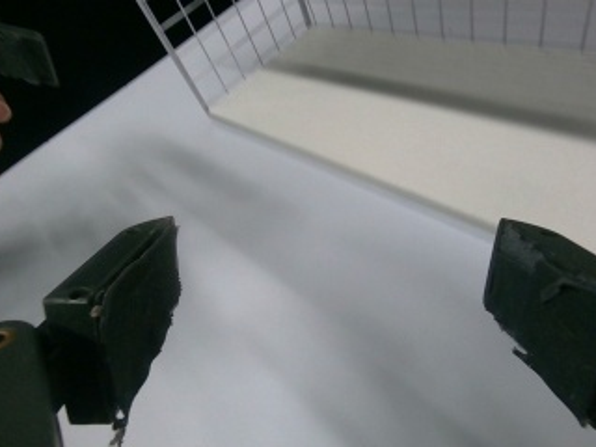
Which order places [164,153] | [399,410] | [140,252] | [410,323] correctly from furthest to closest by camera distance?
[164,153]
[410,323]
[399,410]
[140,252]

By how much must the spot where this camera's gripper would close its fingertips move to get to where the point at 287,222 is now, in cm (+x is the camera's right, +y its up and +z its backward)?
(-1.4, 0.7, -16.8)

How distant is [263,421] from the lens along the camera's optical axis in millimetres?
198

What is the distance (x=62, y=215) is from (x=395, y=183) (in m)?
0.319

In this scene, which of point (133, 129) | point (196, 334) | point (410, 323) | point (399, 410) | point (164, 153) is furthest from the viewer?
point (133, 129)

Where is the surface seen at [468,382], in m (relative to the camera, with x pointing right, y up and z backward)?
(0.075, -0.071, -0.180)

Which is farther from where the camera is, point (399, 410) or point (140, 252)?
point (399, 410)

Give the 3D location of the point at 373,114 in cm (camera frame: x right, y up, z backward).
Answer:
(5.6, 8.1, -30.2)

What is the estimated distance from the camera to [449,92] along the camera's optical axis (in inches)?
11.36

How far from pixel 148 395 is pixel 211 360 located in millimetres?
41

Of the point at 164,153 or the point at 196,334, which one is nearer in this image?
the point at 196,334

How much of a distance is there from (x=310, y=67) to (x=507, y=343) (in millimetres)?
290

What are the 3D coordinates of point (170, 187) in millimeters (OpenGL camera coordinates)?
(-113, 32, -356)

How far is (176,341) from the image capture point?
0.247 m

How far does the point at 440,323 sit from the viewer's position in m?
0.201

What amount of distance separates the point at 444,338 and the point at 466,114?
0.499 feet

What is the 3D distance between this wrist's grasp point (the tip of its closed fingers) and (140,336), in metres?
0.054

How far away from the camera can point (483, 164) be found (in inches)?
9.35

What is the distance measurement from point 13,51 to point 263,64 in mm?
285

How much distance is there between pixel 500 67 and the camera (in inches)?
11.32

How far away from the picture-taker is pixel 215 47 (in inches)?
20.82

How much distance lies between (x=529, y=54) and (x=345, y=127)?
0.137m

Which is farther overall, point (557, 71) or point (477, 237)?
point (557, 71)

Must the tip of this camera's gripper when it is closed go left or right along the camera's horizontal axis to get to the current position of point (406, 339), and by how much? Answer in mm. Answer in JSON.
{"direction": "right", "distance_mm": 47}

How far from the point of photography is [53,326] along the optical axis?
6.4 cm

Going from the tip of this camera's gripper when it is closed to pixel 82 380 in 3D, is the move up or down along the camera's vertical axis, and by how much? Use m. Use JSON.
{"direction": "down", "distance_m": 0.020}

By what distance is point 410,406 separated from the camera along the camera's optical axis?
18.1 cm
